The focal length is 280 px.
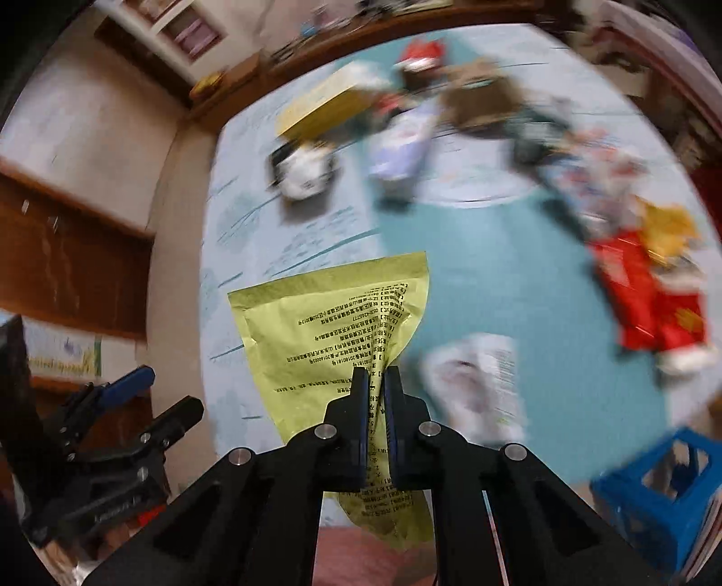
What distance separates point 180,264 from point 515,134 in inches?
72.22

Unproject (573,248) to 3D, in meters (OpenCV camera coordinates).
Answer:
(0.149, -0.045, 0.164)

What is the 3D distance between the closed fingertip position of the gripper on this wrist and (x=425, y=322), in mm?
71

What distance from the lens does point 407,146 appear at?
22.2cm

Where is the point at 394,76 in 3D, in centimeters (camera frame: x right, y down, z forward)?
(2.6, -28.9, 25.5)

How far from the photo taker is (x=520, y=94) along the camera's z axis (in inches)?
7.06

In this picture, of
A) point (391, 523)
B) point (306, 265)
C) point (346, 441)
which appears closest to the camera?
point (346, 441)

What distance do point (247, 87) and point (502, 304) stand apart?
69.63 inches

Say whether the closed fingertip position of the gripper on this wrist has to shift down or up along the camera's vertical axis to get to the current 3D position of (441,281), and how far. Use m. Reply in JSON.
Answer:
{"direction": "up", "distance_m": 0.056}

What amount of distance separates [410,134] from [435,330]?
0.186 m

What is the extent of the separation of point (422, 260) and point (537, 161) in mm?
172

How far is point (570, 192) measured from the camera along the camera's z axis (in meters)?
0.171

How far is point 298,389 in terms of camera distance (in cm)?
12.2

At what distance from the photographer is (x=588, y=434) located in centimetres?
13.4

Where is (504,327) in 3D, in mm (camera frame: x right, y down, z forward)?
(87, 12, 170)

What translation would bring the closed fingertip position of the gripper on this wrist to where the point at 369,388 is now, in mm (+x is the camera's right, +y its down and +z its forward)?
(-3, -6, -26)

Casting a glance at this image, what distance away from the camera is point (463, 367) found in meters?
0.172

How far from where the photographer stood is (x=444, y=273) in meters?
0.189

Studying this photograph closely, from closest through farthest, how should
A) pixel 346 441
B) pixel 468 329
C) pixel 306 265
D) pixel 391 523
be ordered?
pixel 346 441, pixel 391 523, pixel 468 329, pixel 306 265

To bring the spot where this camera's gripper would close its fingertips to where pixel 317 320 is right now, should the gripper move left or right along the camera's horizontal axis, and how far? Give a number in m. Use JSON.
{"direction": "left", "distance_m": 0.027}

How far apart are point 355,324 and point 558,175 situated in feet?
0.692

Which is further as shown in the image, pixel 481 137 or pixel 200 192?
pixel 200 192

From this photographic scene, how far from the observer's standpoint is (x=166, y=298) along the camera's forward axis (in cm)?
140.9

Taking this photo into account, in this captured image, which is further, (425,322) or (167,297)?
(167,297)

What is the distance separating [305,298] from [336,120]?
0.818 ft

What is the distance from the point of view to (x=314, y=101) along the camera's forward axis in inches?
9.63

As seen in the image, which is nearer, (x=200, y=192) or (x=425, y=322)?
(x=425, y=322)
